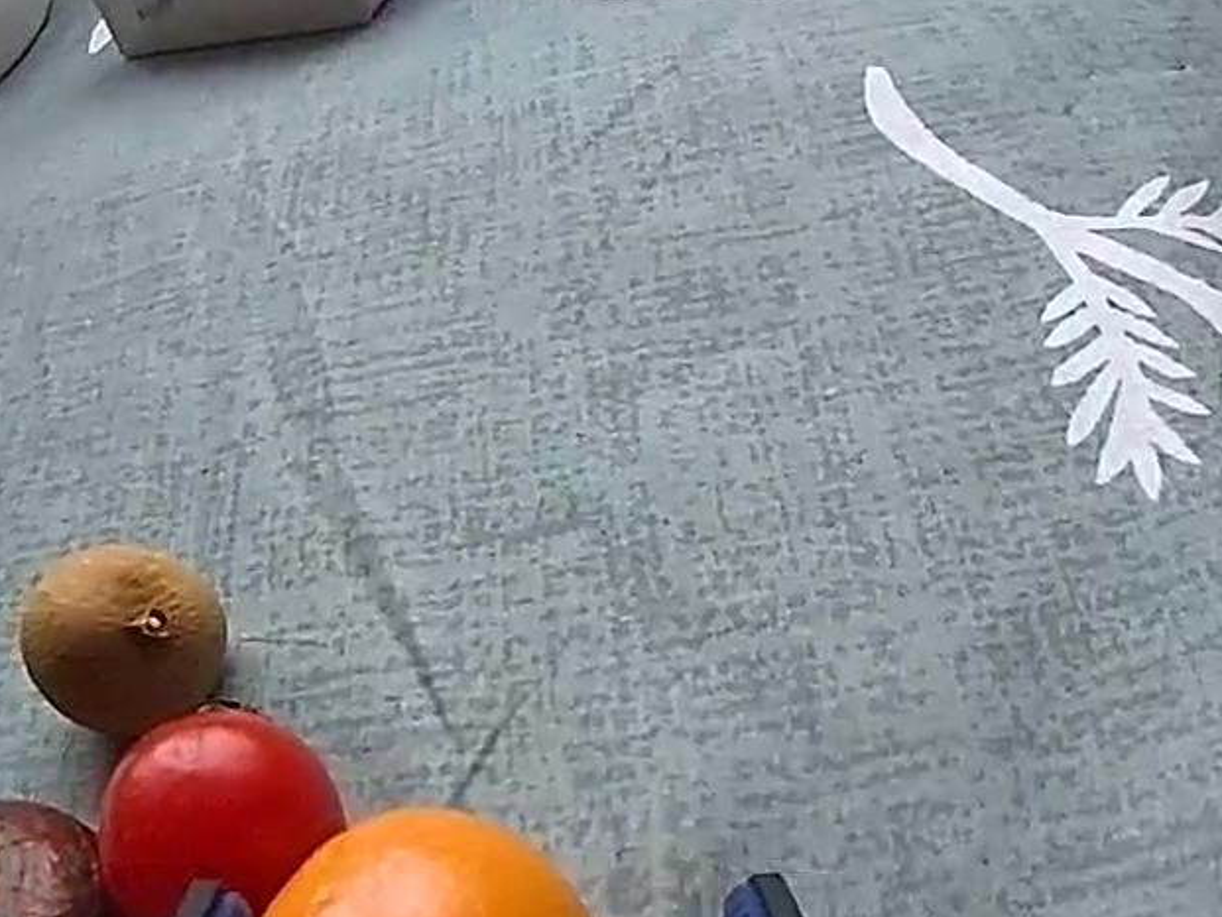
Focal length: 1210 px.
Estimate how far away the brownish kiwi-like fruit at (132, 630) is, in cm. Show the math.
Actual size ≈ 2.8 cm
Edges: (34, 680), (214, 590)
Size in pixels = √((214 − 34)² + (680 − 590)²) = 201 px
Depth = focal length × actual size ÷ size in pixels = 1210 × 2.8 ÷ 201 = 16.9 cm
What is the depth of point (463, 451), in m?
0.183
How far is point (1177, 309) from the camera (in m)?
0.157
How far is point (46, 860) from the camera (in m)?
0.137
